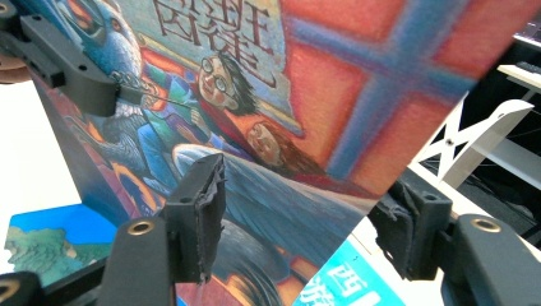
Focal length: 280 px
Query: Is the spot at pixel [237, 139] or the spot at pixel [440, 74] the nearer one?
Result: spot at pixel [440, 74]
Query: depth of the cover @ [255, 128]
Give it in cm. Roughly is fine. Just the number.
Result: 8
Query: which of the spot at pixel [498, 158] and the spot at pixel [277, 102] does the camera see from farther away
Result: spot at pixel [498, 158]
